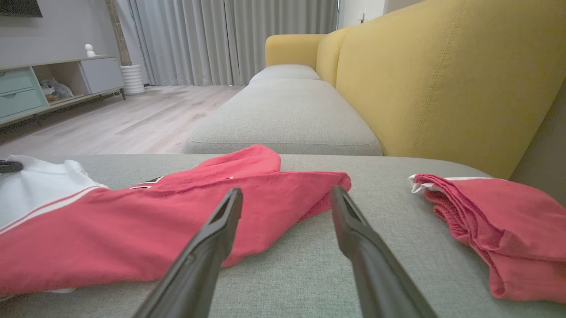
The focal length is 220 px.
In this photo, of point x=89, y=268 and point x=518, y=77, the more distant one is point x=518, y=77.
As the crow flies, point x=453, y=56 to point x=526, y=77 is fifteen centimetres.
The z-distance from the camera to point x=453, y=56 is forty-one centimetres.
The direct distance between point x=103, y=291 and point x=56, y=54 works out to three hundred seven centimetres.
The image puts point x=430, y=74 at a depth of forty-five centimetres.
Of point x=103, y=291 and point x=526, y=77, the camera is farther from point x=526, y=77.
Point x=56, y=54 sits two hundred centimetres from the camera.
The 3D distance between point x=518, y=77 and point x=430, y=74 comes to sixteen centimetres.
